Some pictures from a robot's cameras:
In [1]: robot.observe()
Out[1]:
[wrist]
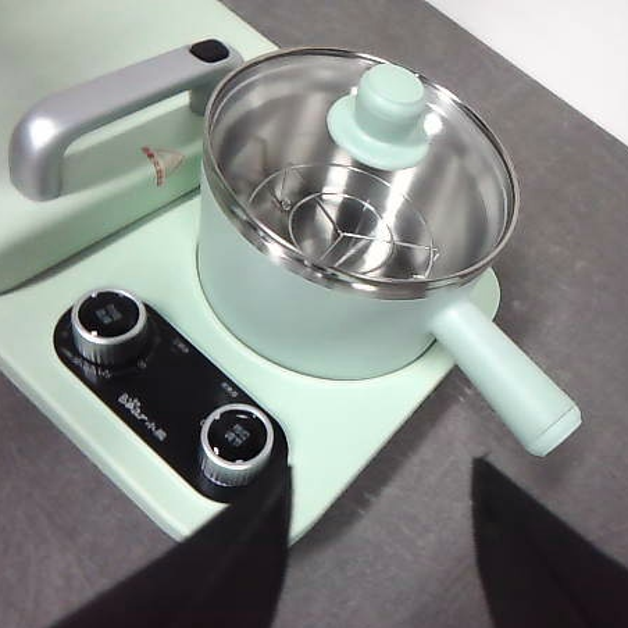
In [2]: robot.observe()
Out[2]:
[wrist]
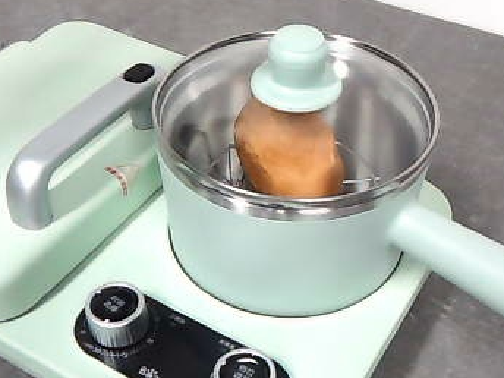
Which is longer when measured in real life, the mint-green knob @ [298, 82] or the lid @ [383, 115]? the lid
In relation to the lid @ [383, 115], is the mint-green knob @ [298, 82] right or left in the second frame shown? left
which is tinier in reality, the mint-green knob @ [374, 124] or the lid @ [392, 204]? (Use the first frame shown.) the mint-green knob
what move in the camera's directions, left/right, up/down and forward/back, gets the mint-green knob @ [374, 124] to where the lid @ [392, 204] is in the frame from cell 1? right: 0.010 m, down: 0.014 m, forward: 0.099 m
